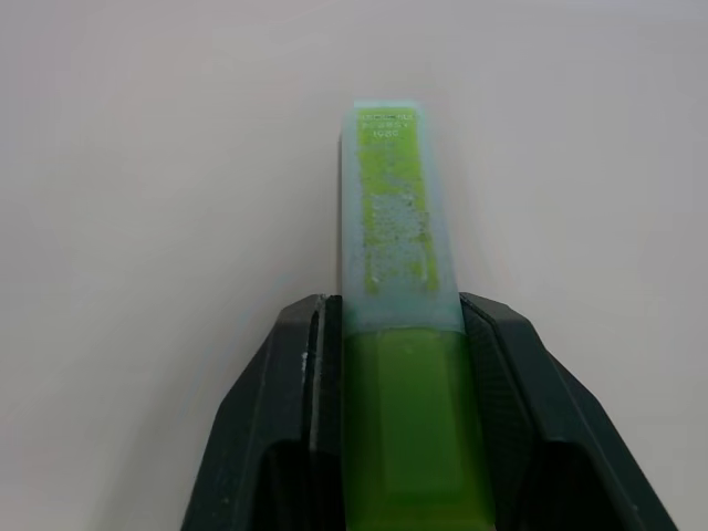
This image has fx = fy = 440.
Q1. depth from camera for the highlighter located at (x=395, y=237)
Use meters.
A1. approx. 0.093 m

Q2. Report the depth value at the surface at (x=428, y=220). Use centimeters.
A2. approx. 9.5 cm

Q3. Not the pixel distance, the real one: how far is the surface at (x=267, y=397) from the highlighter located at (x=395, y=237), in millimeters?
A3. approx. 45 mm

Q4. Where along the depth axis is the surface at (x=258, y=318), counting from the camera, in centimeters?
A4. approx. 10.4 cm

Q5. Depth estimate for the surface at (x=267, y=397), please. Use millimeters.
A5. approx. 62 mm

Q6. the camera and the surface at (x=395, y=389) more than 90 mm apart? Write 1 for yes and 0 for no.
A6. 0

